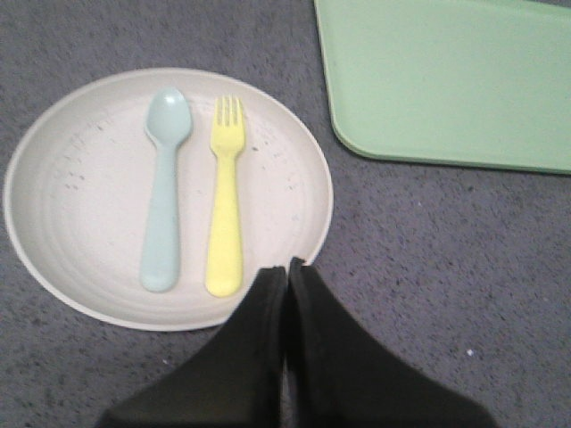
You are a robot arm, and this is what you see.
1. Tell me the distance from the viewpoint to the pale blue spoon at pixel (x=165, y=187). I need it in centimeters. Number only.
29.9
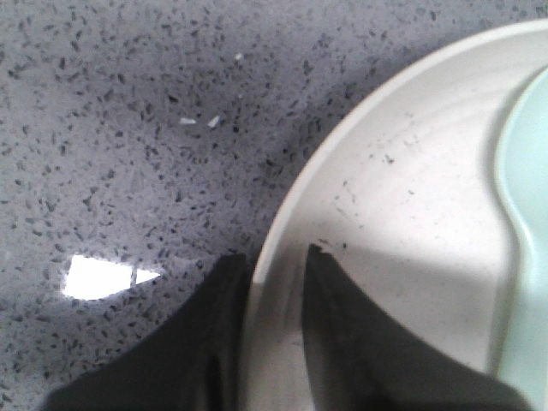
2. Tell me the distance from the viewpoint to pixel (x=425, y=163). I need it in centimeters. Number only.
13.5
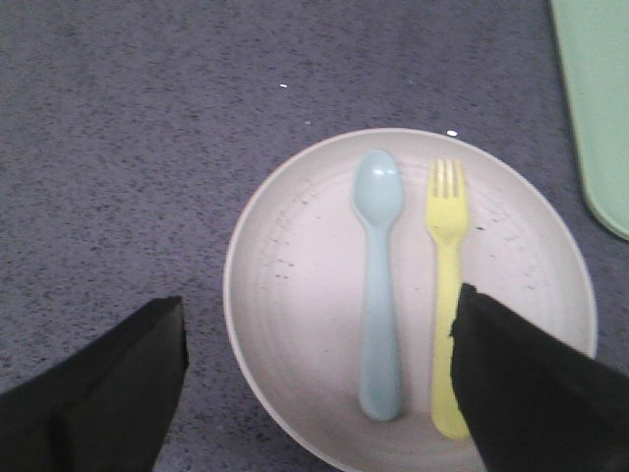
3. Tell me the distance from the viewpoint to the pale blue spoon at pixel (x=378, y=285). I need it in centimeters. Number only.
28.6
